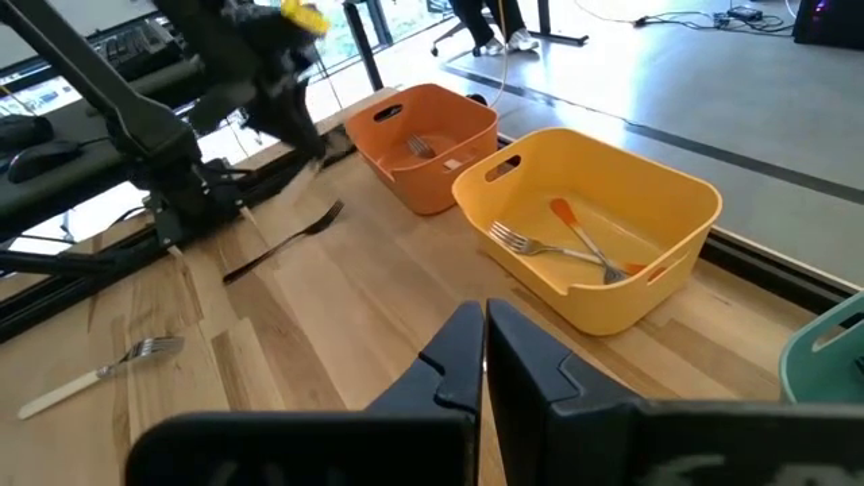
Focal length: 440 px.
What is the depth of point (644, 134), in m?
2.023
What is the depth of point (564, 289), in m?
0.395
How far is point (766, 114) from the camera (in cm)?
190.7
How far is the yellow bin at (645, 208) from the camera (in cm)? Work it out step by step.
Physical size ≈ 20.1 cm
Edges: (510, 145), (680, 287)
Apparent size = √((680 − 510)² + (287 − 145)²) = 222 px
Depth = focal length × physical size ÷ apparent size = 440 × 20.1 ÷ 222 = 39.8 cm
